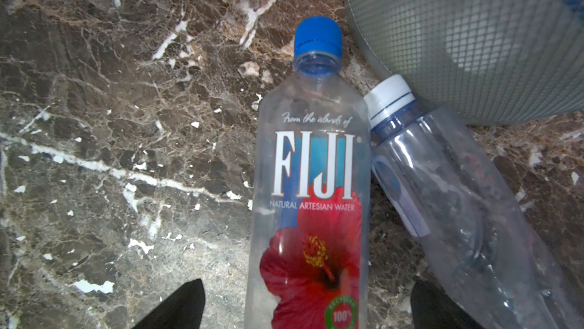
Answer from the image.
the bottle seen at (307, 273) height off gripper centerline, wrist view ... Up by 0.6 centimetres
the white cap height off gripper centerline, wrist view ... Up by 6.5 centimetres
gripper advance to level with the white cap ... 6.7 centimetres
